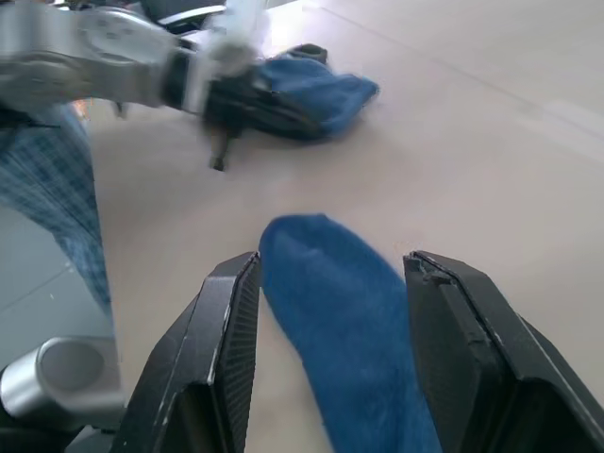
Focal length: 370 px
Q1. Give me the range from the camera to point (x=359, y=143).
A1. 32.3 cm

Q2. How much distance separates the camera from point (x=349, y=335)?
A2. 19.8 cm

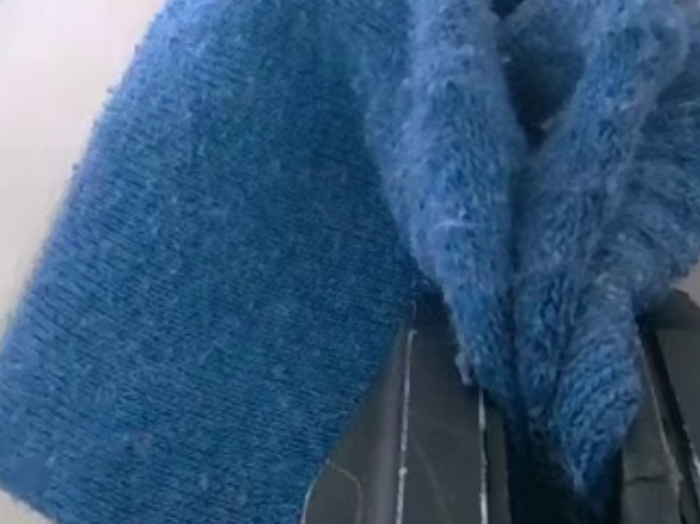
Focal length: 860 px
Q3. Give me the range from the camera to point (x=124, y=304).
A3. 10.1 cm

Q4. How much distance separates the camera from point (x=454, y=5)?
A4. 8.0 cm

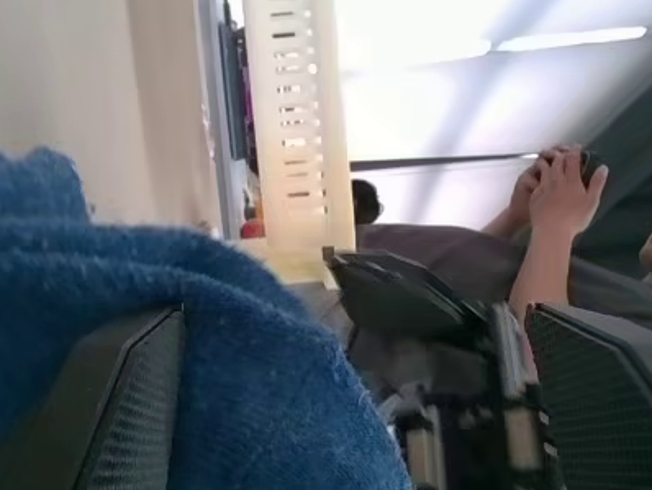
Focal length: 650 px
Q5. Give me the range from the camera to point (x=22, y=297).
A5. 8.7 cm

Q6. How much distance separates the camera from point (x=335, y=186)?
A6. 33.8 cm

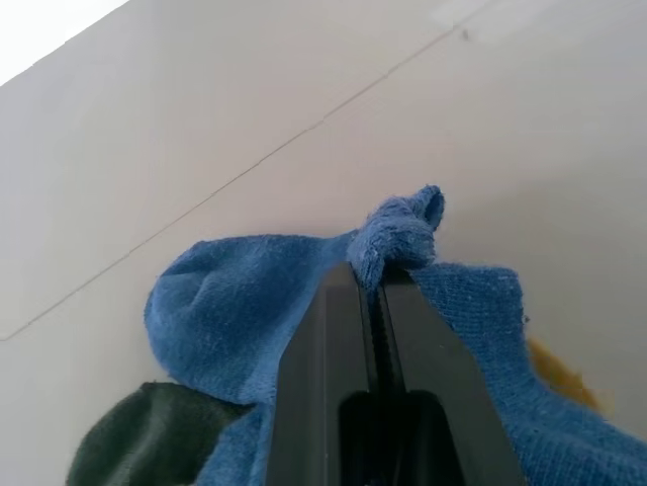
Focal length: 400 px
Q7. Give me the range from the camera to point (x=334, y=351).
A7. 6.4 cm

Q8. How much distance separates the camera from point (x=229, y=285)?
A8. 15.1 cm

